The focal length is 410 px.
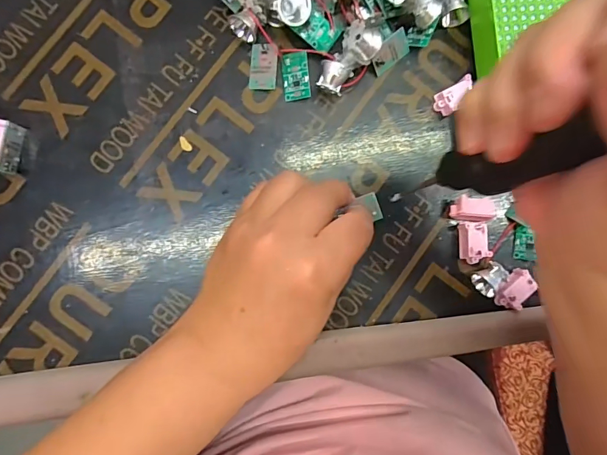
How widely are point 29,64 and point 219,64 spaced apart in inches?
5.11

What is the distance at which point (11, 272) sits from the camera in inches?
10.89

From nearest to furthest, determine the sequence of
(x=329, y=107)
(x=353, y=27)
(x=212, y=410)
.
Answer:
1. (x=212, y=410)
2. (x=353, y=27)
3. (x=329, y=107)

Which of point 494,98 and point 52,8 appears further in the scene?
point 52,8

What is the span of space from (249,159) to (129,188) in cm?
8.6

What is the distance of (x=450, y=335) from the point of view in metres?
0.298

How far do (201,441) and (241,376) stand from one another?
46mm

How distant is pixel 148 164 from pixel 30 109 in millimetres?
88

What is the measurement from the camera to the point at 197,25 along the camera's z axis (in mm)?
298

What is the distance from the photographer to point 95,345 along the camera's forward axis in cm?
28.1

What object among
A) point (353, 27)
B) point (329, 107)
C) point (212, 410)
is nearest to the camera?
point (212, 410)

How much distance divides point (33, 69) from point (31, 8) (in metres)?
0.044

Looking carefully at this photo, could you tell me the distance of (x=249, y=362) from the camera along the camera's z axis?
0.753ft

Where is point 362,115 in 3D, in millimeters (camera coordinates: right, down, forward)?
(44, -84, 307)

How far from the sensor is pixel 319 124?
0.304 m

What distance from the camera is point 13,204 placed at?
0.921 feet

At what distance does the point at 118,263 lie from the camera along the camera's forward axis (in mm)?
283

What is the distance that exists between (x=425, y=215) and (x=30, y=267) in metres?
0.279

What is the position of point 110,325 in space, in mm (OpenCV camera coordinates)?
(-132, 67, 282)

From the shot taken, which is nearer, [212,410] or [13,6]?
[212,410]

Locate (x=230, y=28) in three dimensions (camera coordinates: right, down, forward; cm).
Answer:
(-5.3, -14.5, 30.0)

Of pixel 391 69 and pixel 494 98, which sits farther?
pixel 391 69

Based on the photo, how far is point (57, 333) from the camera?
278 millimetres
